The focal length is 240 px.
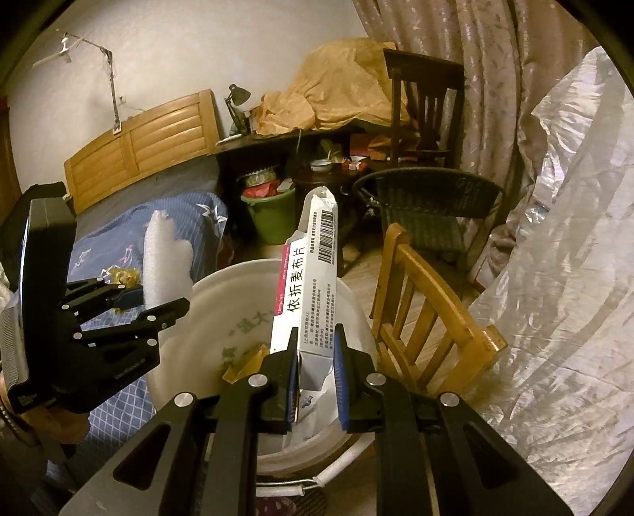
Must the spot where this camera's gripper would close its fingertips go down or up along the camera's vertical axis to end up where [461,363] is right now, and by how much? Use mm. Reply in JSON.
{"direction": "down", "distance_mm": 68}

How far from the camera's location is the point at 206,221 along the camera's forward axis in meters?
0.644

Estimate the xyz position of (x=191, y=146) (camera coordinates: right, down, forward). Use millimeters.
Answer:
(-943, -934, 1484)

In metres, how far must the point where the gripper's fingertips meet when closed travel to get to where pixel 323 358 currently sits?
0.012

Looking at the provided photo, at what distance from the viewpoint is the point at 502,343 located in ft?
0.598

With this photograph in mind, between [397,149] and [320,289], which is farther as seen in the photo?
[397,149]

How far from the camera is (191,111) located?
1.350 metres

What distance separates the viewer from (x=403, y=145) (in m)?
0.942

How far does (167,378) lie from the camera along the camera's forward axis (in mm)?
225

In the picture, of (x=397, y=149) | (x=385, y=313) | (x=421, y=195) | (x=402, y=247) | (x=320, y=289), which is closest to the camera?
(x=320, y=289)

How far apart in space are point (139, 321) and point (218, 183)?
103.7 centimetres

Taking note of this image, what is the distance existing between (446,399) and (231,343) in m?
0.364

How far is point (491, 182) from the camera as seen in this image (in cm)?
45.6

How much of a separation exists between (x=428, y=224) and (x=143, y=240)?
3.094 feet

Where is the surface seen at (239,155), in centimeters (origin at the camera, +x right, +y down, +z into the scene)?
(-42.5, -62.8, 118.4)

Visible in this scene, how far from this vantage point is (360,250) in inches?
49.81

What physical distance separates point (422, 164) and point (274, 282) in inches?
40.94

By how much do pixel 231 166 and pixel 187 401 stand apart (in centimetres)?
138.2

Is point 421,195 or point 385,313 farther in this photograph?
point 421,195

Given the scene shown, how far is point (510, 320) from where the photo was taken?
24.0 centimetres

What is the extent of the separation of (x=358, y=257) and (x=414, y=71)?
917mm

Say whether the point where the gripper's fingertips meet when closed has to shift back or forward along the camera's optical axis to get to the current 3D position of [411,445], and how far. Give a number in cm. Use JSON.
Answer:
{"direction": "back", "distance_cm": 8.0}

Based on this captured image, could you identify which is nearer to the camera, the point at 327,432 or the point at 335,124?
the point at 327,432

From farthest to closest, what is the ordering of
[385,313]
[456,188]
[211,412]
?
[456,188], [385,313], [211,412]

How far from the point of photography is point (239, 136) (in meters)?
1.394

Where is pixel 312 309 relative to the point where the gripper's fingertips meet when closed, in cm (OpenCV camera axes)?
(-0.4, -1.4, 0.9)

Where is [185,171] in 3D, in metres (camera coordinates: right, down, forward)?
(-0.796, -0.597, 1.231)
